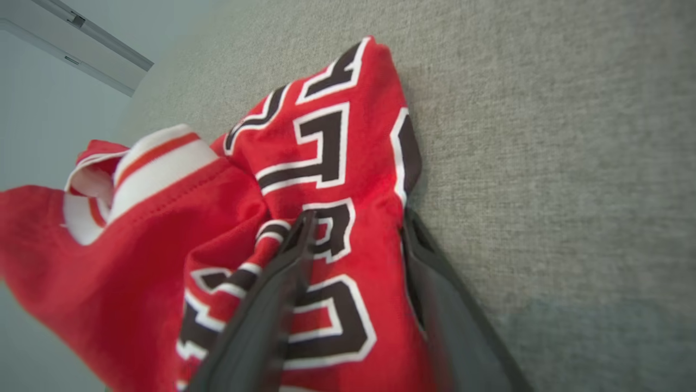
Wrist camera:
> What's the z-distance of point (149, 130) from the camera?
approx. 28.6 centimeters
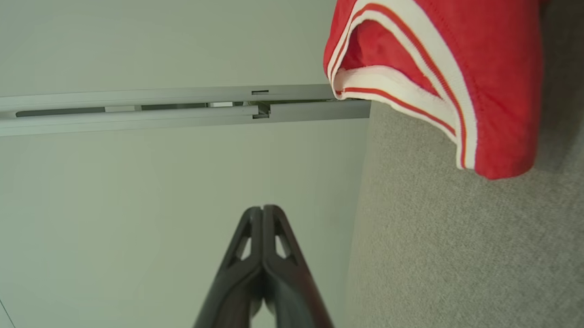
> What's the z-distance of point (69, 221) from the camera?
approx. 67.9 centimeters
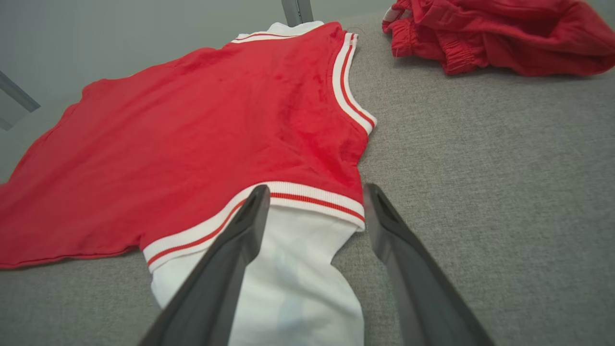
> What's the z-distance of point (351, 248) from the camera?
approx. 13.5 centimeters
